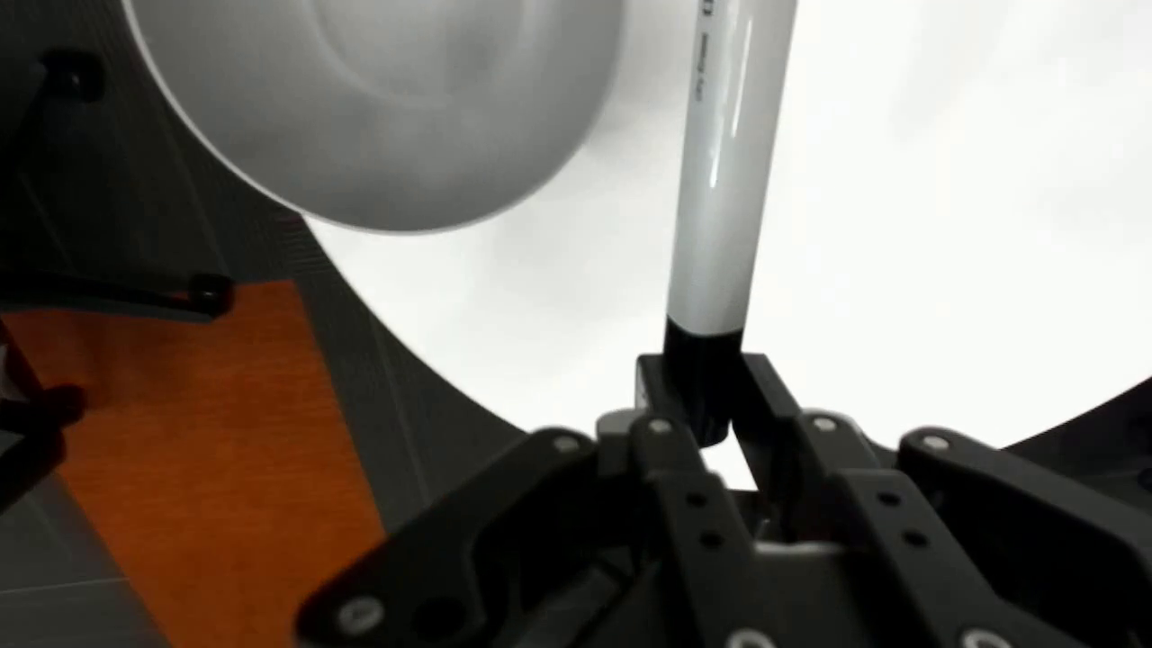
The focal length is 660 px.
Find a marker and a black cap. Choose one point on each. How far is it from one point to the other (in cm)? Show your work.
Marker: pixel (734, 163), depth: about 14.1 cm
Black cap: pixel (703, 354), depth: about 15.9 cm
Difference across the image: about 4.2 cm
Depth difference = 15.9 - 14.1 = 1.8 cm
Total distance = sqrt(difference across the image^2 + depth difference^2) = sqrt(4.2^2 + 1.8^2) = 4.6 cm
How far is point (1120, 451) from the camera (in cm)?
133.3
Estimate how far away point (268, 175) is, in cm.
26.2
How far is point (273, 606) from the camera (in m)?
1.606
